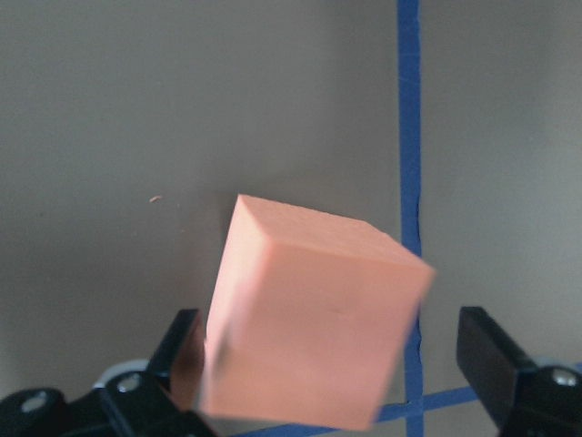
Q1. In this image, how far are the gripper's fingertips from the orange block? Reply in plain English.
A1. The orange block is 1.4 inches away.

